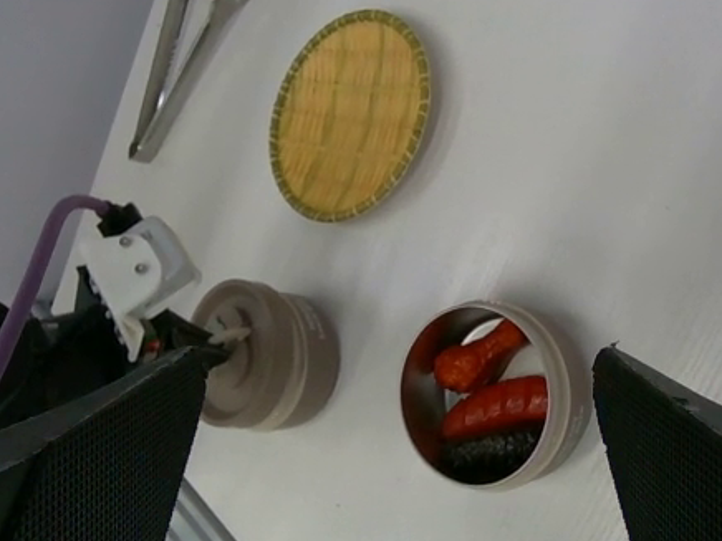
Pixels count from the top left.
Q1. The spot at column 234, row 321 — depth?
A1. 0.519 meters

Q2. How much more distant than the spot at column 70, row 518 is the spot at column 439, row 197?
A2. 0.395 meters

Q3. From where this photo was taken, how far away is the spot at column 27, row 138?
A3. 0.860 meters

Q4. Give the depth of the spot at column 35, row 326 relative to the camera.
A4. 0.367 meters

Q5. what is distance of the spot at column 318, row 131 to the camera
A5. 0.573 meters

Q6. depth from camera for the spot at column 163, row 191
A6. 0.751 meters

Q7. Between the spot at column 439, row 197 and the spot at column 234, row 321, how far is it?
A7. 0.188 meters

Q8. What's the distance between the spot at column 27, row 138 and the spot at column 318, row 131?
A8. 0.487 meters

